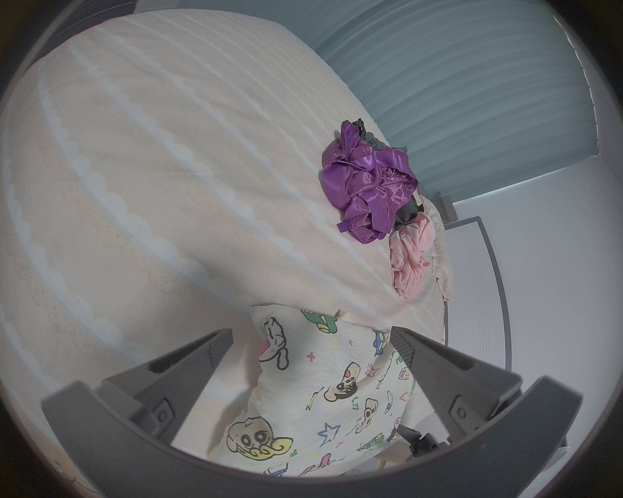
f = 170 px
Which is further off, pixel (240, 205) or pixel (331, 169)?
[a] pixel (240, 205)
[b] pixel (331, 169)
[b] pixel (331, 169)
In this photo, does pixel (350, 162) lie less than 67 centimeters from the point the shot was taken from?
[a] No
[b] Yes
[b] Yes
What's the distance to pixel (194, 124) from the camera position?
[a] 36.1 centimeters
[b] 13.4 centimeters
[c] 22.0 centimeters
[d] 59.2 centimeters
[b] 13.4 centimeters
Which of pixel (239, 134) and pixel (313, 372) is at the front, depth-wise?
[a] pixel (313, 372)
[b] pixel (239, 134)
[a] pixel (313, 372)
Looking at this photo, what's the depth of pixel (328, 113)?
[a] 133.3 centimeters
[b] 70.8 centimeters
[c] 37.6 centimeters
[c] 37.6 centimeters
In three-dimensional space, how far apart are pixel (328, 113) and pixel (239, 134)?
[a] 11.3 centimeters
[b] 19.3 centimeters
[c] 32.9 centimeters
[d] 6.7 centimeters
[c] 32.9 centimeters
